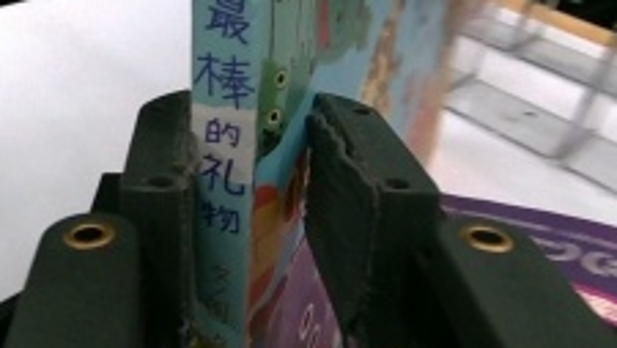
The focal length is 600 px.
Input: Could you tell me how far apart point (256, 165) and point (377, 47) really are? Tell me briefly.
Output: Around 3.6 inches, point to point.
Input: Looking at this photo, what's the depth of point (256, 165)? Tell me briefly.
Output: 3.4 inches, roughly.
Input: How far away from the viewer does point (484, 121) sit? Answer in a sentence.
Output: It's 15.1 inches away.
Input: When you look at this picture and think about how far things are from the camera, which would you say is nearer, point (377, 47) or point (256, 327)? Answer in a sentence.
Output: Point (256, 327) is closer.
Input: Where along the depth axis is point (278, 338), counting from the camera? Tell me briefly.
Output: Looks like 4.7 inches.
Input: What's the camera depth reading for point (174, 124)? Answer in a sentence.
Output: The camera is 3.6 inches from point (174, 124).
